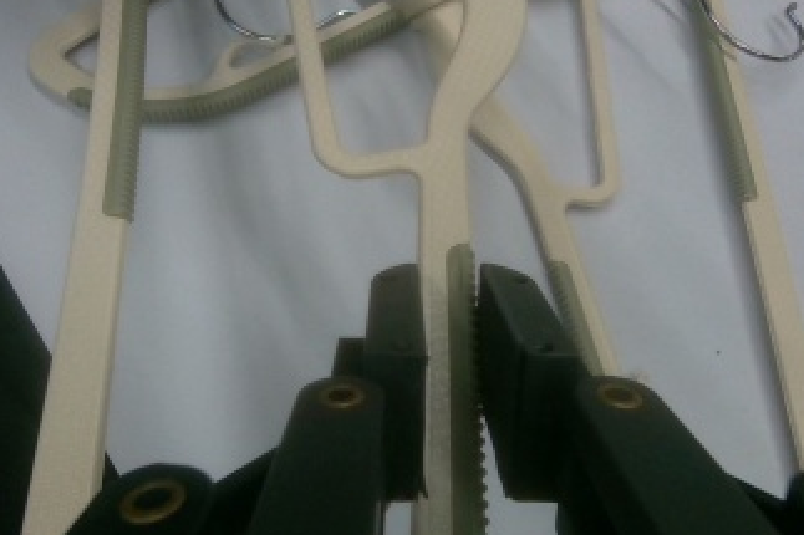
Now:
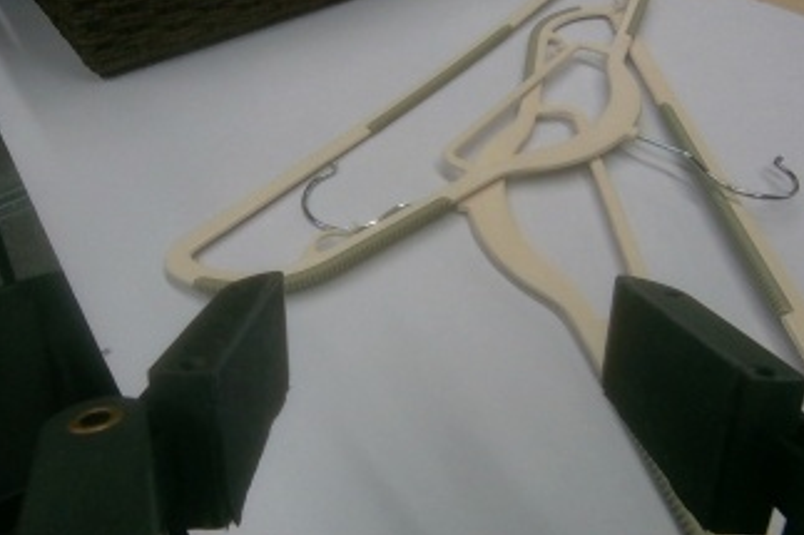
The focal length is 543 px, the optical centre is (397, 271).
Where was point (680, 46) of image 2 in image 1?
out of view
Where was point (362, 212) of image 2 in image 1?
[292, 16]
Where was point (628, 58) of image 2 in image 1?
out of view
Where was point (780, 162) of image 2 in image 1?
[792, 11]
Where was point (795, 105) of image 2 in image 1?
out of view
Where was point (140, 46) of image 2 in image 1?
out of view
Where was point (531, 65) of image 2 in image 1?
out of view
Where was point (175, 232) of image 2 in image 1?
[42, 17]
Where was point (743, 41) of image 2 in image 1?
out of view
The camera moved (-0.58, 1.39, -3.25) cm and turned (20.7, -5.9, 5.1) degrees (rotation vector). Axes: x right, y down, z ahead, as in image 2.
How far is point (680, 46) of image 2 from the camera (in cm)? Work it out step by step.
Same point in image 1: out of view, so can't triangulate
Depth ≈ 36.5 cm
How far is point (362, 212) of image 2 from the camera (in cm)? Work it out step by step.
Same point in image 1: (292, 16)
Lens distortion: small
Without the rotation = (292, 16) rotated by (-20.7, 5.9, -5.1) degrees = (345, 237)
Parallax in y = 237 − 212 = 25 px
Pixels from centre = 237 − 271 = -34 px
Depth = (focal length × move down − pixels from centre × move ahead) / parallax = (543 × 1.39 − (-34) × (-3.25)) / 25 = (754.77 − 110.5) / 25 = 644.27 / 25 = 25.8 cm
